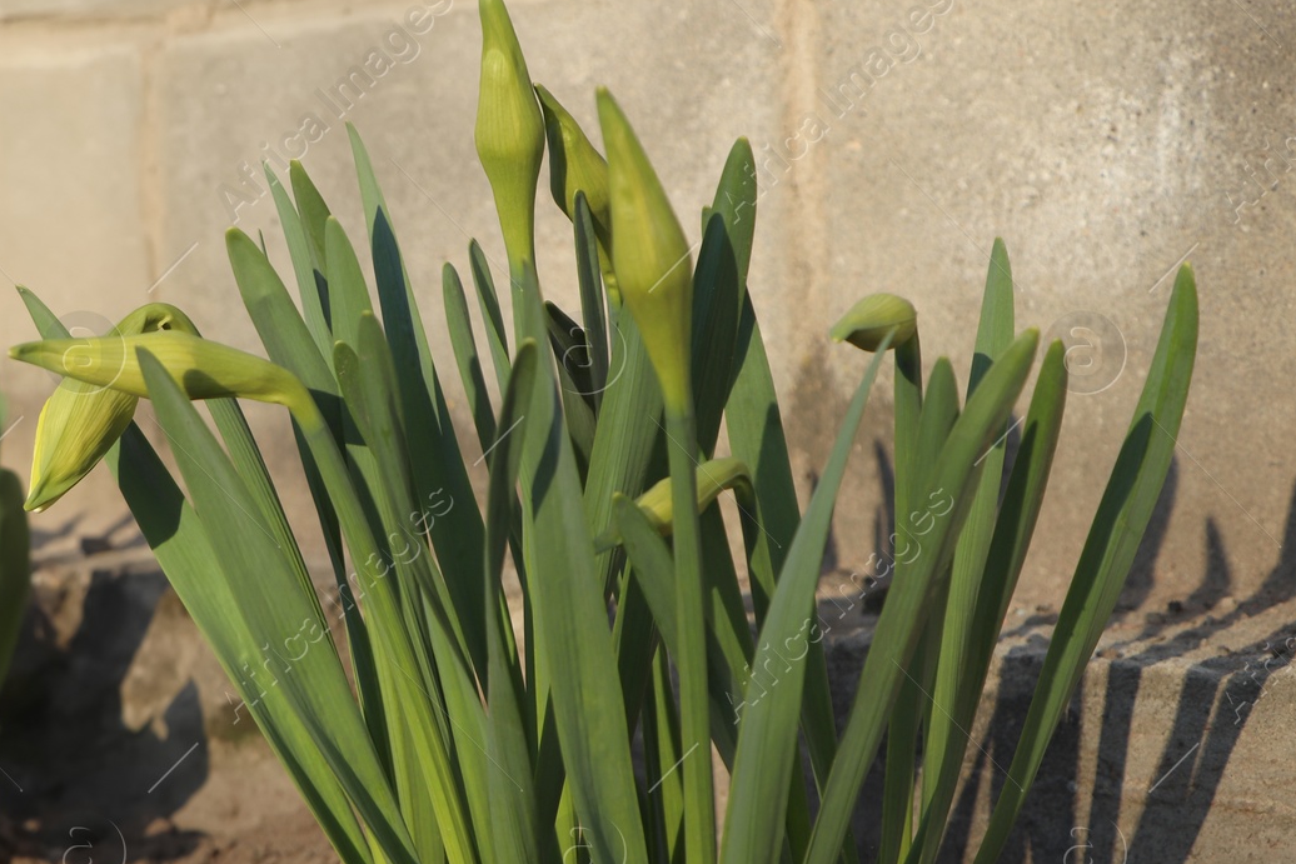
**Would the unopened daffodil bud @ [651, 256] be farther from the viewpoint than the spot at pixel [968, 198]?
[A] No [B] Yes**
A

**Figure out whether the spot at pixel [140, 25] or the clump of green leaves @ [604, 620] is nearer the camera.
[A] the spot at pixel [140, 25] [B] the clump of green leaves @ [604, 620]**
B

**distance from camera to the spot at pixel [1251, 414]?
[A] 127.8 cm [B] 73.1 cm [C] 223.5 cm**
B

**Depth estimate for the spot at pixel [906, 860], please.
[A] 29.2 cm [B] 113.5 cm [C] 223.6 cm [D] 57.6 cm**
D

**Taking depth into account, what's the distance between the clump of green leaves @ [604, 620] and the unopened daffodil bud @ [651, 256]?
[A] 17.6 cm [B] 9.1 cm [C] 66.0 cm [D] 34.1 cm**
B

